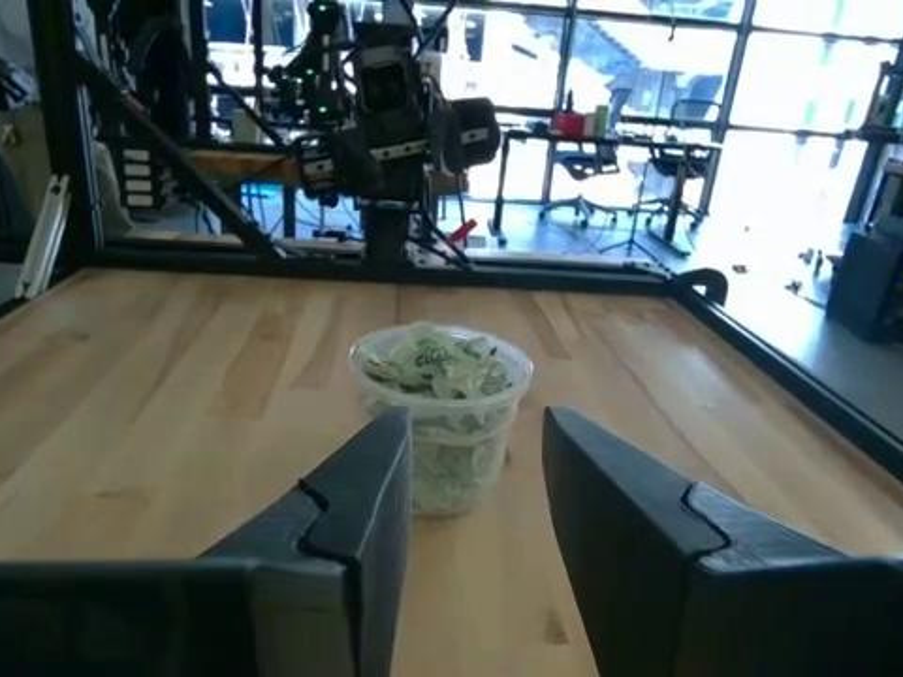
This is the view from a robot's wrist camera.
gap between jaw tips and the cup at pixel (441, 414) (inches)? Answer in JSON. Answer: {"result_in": 7.8}
